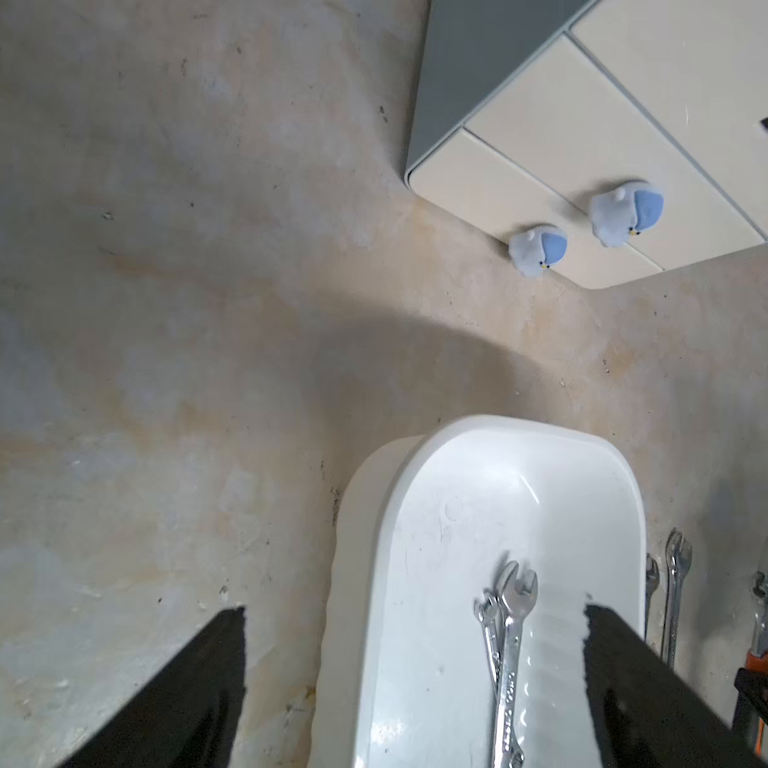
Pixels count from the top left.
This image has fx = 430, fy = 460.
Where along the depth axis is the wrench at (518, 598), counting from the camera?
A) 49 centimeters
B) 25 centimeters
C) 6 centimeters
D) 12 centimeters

B

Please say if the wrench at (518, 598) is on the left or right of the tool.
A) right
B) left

A

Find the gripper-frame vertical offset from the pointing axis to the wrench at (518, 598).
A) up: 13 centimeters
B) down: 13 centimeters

B

